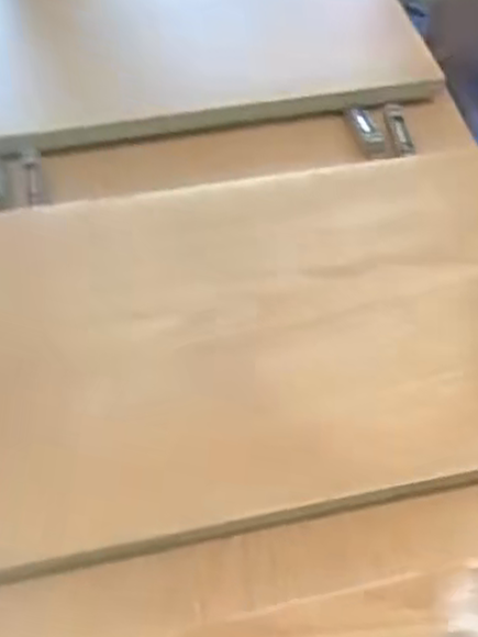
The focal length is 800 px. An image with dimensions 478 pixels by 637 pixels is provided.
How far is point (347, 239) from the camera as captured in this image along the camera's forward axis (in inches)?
26.92

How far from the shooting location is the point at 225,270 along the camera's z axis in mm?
668

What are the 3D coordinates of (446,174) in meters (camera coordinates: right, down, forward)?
(0.190, -0.131, 0.742)

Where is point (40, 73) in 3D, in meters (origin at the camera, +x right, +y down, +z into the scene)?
(-0.227, -0.280, 0.997)

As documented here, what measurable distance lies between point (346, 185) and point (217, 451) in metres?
0.284

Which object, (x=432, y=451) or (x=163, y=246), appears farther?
(x=163, y=246)

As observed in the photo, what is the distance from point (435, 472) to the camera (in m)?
0.561

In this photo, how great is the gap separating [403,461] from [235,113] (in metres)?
0.406

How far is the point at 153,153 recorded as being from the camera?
0.815 metres

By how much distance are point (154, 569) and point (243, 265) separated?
26.4 cm

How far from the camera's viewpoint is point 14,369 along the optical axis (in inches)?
24.13

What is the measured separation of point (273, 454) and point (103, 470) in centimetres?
11.9

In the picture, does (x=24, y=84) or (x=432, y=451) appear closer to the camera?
(x=432, y=451)

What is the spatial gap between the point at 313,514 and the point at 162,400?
0.141m

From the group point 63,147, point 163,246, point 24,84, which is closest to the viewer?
point 163,246

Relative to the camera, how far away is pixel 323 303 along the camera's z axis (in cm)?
64.9

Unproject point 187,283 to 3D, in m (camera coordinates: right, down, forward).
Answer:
(-0.041, -0.026, 0.660)

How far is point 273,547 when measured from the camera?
1.737 feet

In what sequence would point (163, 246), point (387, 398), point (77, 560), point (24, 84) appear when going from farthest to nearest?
point (24, 84)
point (163, 246)
point (387, 398)
point (77, 560)

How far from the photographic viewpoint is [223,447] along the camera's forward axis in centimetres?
57.3

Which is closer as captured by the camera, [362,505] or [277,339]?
[362,505]

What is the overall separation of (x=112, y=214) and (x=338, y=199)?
0.193m

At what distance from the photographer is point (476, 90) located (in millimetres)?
1128
